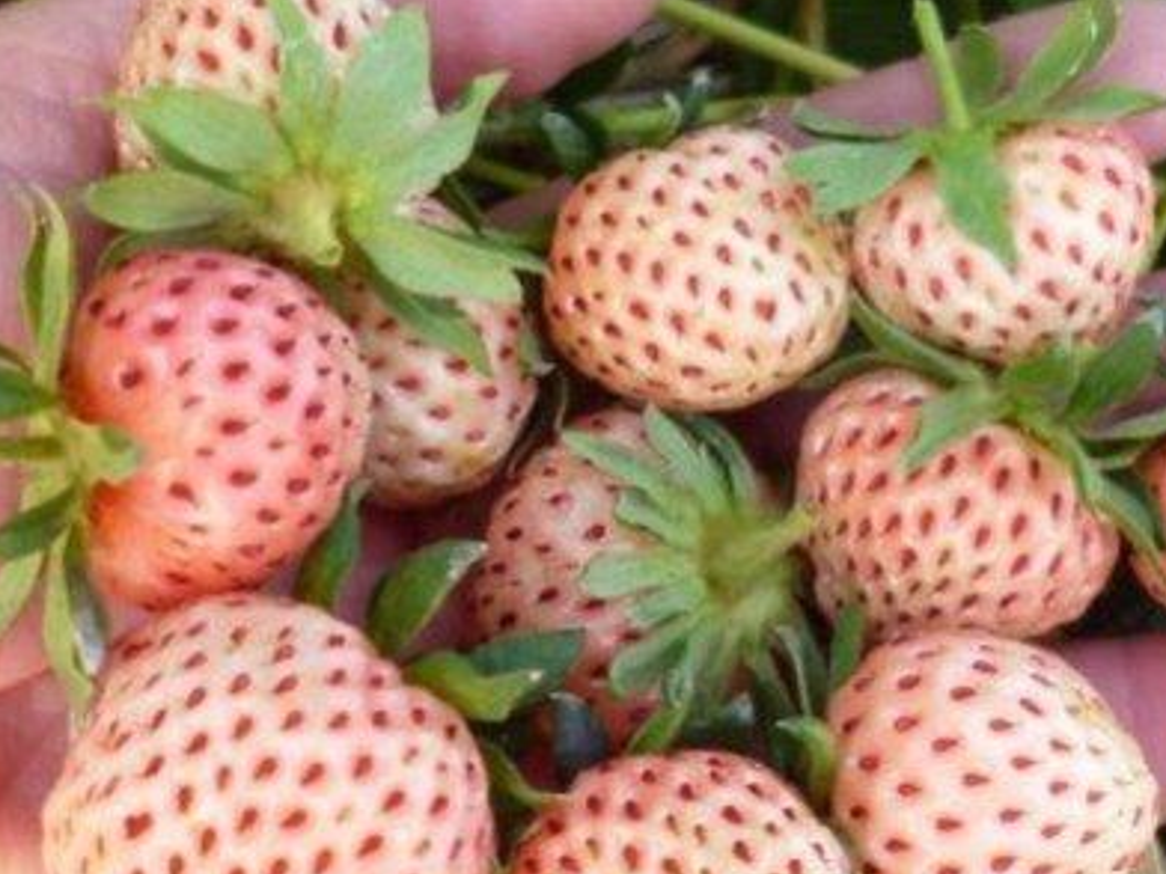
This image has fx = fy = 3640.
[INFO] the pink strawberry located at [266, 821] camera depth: 28.8 cm
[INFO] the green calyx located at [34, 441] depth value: 29.5 cm
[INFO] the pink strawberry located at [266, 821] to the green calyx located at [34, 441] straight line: 3.6 cm
